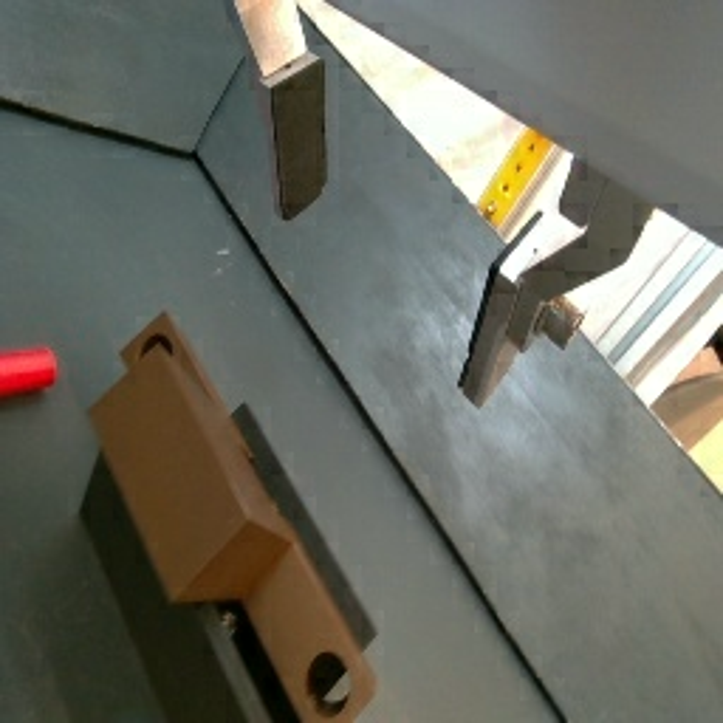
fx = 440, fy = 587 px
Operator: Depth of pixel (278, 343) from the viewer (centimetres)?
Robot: 38.4 centimetres
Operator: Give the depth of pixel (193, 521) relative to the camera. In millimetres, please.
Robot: 139 millimetres
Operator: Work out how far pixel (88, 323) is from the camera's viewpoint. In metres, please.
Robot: 0.271 metres
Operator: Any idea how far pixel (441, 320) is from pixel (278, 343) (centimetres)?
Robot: 15.4 centimetres
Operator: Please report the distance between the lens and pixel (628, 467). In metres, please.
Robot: 0.375 metres
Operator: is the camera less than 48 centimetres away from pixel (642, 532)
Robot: Yes
